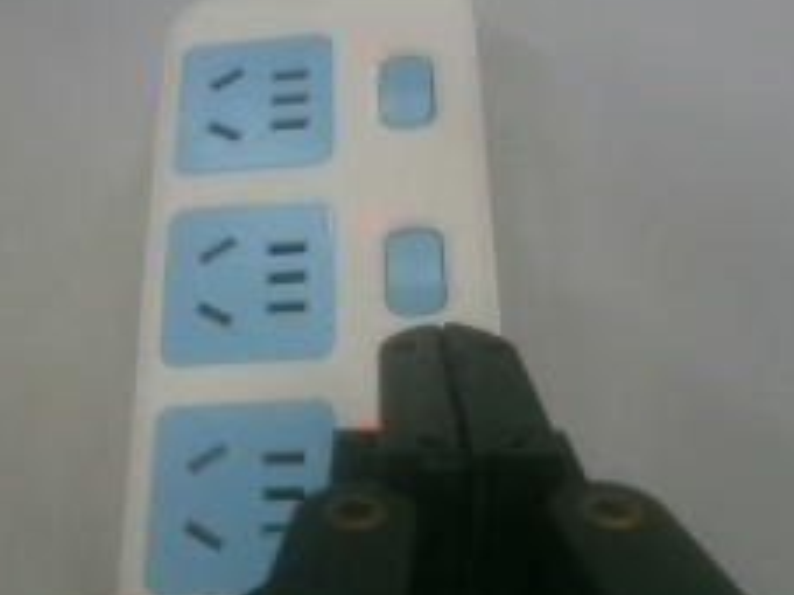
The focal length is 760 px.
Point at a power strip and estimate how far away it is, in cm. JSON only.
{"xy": [320, 232], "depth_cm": 15.2}
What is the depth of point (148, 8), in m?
0.215
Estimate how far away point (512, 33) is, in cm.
19.9
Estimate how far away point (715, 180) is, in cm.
17.9
